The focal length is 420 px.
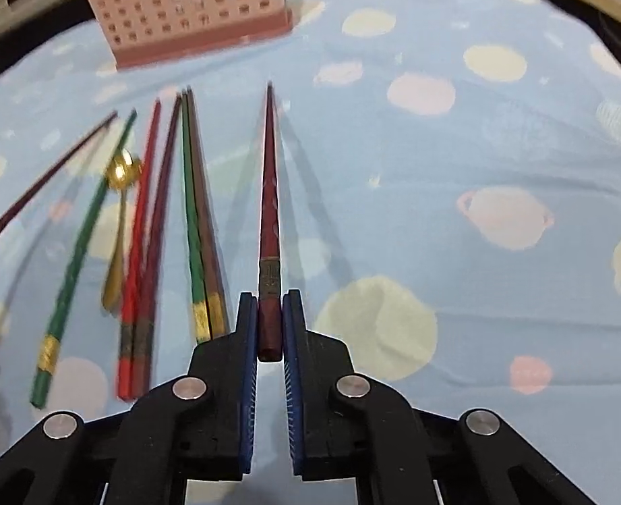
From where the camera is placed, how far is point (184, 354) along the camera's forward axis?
0.18 metres

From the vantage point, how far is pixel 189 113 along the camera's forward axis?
0.29 metres

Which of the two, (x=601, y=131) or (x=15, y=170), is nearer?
(x=601, y=131)

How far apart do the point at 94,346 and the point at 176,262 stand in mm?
63

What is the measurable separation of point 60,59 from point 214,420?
533 mm

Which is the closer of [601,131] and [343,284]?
[343,284]

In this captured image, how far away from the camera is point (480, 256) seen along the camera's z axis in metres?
0.19

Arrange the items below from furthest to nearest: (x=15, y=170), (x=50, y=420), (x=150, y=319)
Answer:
(x=15, y=170) → (x=150, y=319) → (x=50, y=420)

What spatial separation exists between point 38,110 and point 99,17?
11.9 centimetres

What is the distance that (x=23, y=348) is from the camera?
0.19 meters

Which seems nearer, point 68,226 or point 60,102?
point 68,226

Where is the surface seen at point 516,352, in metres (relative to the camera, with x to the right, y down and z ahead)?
(0.087, 0.044, 0.159)

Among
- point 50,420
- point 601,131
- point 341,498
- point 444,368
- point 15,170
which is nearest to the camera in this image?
point 50,420

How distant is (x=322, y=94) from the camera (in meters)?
0.28

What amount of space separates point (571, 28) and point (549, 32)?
1.43 inches

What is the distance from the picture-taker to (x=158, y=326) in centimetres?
19.2

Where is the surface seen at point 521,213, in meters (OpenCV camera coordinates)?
(0.111, -0.017, 0.198)

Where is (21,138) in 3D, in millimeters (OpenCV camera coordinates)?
(-278, -103, 322)

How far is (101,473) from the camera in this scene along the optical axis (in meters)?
0.06

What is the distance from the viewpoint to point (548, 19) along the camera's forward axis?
0.31 meters

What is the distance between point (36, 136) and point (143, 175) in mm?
170

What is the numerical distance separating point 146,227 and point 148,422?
0.18 m

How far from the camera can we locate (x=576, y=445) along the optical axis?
131 millimetres
